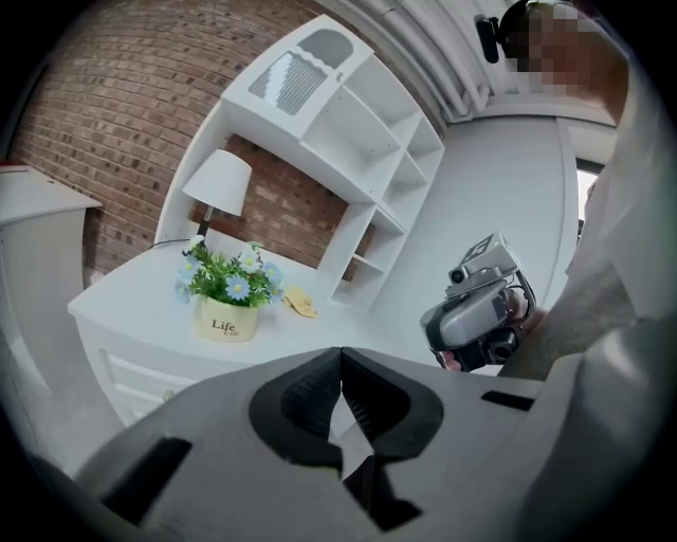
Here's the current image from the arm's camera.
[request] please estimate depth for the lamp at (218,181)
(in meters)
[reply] That's 0.369 meters.
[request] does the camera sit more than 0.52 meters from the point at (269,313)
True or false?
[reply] False
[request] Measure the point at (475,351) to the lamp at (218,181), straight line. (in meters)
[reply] roughly 0.650 meters
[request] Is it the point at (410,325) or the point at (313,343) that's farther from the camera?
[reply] The point at (410,325), it's more distant.
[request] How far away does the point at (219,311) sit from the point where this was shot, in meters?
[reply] Somewhere near 0.225 meters.
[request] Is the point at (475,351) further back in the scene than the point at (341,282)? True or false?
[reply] False
